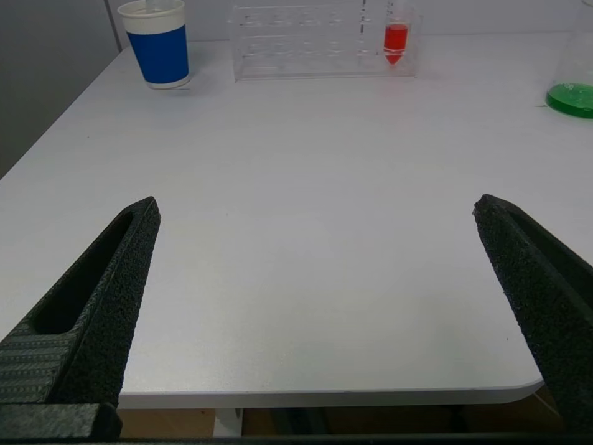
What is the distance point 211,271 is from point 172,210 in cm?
8.2

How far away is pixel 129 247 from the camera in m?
0.098

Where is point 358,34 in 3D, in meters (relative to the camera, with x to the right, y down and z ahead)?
(0.088, -0.269, 0.572)

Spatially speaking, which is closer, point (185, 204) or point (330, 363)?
point (330, 363)

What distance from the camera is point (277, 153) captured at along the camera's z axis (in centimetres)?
39.9

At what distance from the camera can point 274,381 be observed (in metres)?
0.225

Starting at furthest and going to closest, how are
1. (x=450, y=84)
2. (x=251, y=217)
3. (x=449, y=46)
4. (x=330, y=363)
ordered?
(x=449, y=46), (x=450, y=84), (x=251, y=217), (x=330, y=363)

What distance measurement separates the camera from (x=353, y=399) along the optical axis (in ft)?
0.727

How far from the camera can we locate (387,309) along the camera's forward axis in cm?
25.8

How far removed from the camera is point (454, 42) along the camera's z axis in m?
0.632

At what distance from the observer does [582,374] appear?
0.076 meters

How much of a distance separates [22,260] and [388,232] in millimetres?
278

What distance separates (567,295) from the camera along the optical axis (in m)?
0.081

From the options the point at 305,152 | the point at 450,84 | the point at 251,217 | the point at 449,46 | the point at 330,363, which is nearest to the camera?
the point at 330,363

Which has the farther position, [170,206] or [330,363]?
[170,206]

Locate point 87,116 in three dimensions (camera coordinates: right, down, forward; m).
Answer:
(-0.253, -0.129, 0.478)

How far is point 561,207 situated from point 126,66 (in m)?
0.590

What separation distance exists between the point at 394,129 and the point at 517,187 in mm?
138

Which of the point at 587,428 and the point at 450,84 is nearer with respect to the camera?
the point at 587,428

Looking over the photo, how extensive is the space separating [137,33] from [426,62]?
390mm

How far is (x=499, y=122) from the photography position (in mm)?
434

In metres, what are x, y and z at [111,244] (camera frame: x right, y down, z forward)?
(-0.046, 0.006, 0.098)
